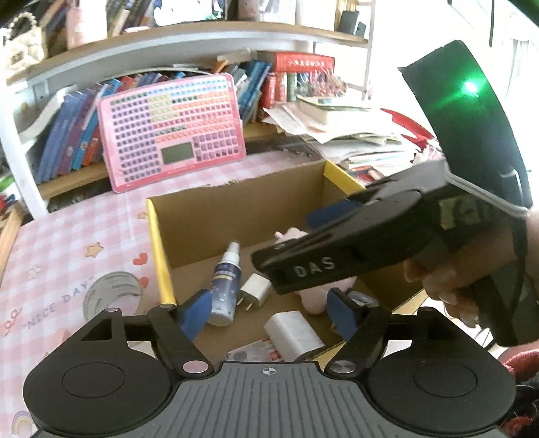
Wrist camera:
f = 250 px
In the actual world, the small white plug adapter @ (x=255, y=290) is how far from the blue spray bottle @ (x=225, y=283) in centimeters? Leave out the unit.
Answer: 3.5
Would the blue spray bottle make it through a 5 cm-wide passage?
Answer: yes
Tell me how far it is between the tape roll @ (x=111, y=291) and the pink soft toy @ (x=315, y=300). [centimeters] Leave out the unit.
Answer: 25.4
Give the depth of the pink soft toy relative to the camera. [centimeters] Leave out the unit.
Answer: 26.0
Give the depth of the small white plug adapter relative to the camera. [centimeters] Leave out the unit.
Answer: 27.9
